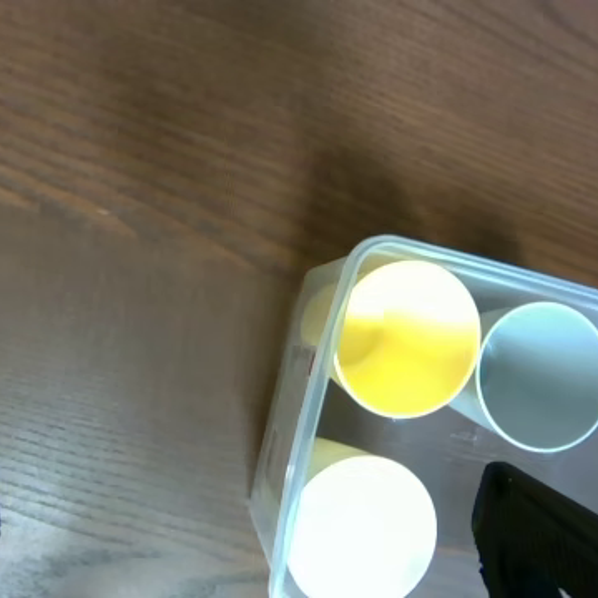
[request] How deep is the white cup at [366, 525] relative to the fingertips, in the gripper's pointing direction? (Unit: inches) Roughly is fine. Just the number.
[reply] 4
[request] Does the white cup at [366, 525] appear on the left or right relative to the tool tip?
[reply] right
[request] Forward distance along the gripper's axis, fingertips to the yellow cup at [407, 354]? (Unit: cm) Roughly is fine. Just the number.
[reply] 20
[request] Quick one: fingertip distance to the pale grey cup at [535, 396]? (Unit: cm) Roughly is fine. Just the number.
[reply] 28
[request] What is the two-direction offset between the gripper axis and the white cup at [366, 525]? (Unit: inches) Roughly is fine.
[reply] right by 3, then down by 5
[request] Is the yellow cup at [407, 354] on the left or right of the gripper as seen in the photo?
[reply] right
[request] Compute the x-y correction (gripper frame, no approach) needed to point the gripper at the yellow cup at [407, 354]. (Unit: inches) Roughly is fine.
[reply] right by 4, then down by 4
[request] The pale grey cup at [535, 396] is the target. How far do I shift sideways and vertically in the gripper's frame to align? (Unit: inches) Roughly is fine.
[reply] right by 7, then down by 4
